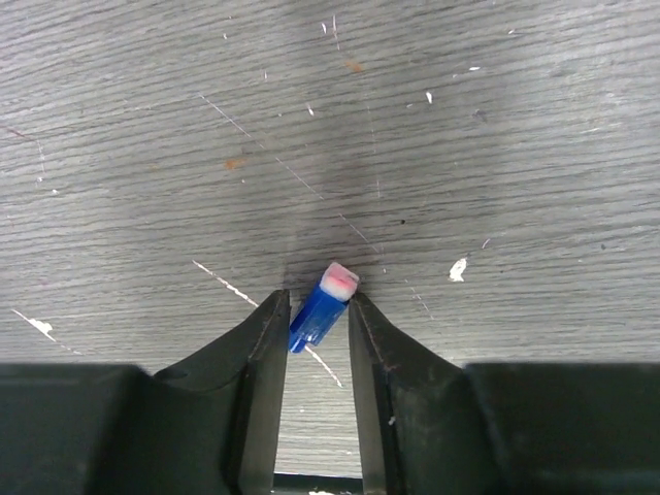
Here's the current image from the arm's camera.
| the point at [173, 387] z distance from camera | 0.04m |
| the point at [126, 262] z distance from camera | 0.16m |
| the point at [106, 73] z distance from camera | 0.13m |
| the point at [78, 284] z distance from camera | 0.17m |
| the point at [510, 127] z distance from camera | 0.11m |
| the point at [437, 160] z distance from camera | 0.12m |
